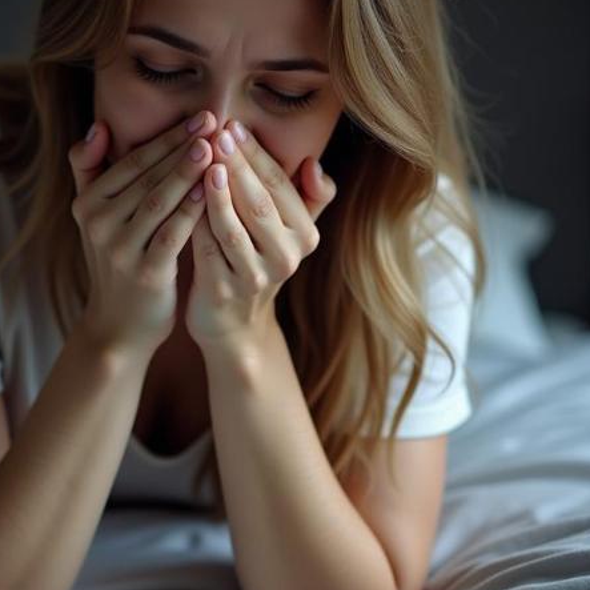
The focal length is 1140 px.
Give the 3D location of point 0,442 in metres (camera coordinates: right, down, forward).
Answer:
(-0.31, 0.15, 1.17)

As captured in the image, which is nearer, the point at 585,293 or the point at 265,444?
the point at 265,444

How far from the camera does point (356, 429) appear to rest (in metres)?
1.22

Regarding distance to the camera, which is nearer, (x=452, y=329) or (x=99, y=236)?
(x=99, y=236)

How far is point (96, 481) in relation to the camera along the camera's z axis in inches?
41.9

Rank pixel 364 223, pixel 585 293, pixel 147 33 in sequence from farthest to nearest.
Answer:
pixel 585 293 > pixel 364 223 > pixel 147 33

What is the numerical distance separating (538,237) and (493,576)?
1836 millimetres

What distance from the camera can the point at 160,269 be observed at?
1070 millimetres

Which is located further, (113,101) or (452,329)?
(452,329)

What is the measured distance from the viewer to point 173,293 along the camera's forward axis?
1108 millimetres

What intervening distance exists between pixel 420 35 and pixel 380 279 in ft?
0.85

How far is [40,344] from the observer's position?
1237 mm

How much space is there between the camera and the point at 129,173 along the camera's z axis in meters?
1.06

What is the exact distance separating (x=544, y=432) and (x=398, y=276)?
1.61 feet

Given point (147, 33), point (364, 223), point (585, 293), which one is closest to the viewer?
point (147, 33)

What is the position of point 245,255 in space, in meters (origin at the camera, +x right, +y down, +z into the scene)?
(-0.05, -0.04, 1.06)

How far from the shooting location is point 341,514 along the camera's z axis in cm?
111

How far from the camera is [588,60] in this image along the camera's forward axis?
2.95 m

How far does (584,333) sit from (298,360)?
166 centimetres

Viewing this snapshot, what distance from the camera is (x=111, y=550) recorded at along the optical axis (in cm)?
123

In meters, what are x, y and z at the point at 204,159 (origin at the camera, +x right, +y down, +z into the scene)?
(-0.08, -0.12, 1.02)

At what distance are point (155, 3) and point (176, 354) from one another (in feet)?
1.52

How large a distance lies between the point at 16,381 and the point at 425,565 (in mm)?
478
